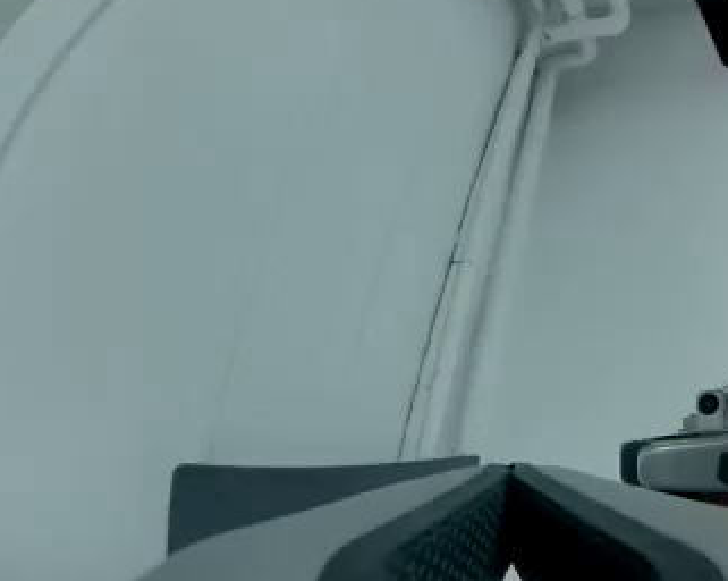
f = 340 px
1. Guess how far the spot at (615,116) is from the lens. (in millimeters) Answer in JSON.
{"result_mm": 1115}
2. Guess how far the spot at (393,341) is from the lens. (in millimeters) Answer in JSON.
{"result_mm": 936}
3. Guess how far the spot at (583,287) is from the lens. (in millimeters) Answer in JSON.
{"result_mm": 991}
4. Guess how far the spot at (525,196) is from the lens. (in millimeters) Answer in JSON.
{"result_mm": 1199}
5. Guess how far the spot at (595,359) is from the lens. (in millimeters) Answer in JSON.
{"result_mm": 886}
6. Guess how far the spot at (611,57) is from the lens. (in millimeters) Answer in JSON.
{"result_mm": 1234}
7. camera to the spot at (271,55) distance pls
(in millimeters) Answer in JSON.
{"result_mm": 694}
